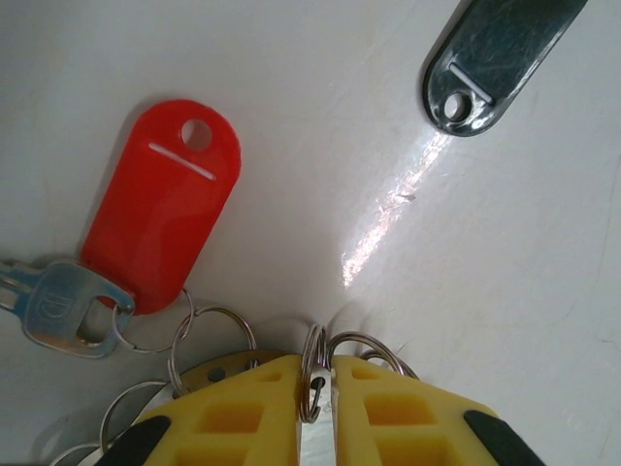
After rotating the frame by 180°, which direction from the red tag at x=171, y=184, left or right, would you look to find the silver key at x=50, y=298?
right
Suppose the picture is drawn on a screen starting at its top row. Which shows up first, the red tag at x=171, y=184 or the silver key at x=50, y=298?
the red tag
If y counts upward from the bottom of the image, does max(y of the red tag at x=171, y=184, y of the silver key at x=50, y=298) equal the y of the red tag at x=171, y=184?
yes
When swapping the red tag at x=171, y=184 and the silver key at x=50, y=298, which object travels toward the right of the frame: the silver key at x=50, y=298 or the red tag at x=171, y=184?
the silver key
